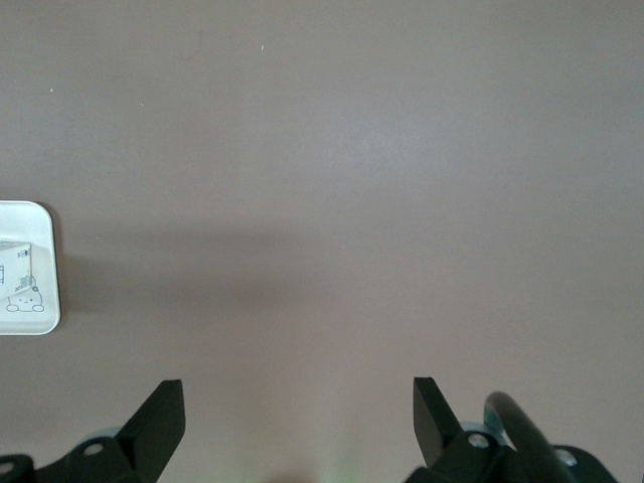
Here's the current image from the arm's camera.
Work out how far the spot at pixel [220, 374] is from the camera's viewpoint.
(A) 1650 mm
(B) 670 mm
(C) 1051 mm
(B)
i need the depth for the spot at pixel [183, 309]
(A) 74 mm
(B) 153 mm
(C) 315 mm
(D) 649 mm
(D)
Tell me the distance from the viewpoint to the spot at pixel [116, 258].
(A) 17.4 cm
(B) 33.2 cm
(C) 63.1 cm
(C)
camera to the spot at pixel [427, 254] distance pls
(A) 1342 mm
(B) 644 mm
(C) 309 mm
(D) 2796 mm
(B)
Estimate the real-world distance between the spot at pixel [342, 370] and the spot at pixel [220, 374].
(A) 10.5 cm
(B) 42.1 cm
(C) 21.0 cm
(C)
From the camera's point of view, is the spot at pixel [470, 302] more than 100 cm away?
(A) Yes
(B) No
(B)
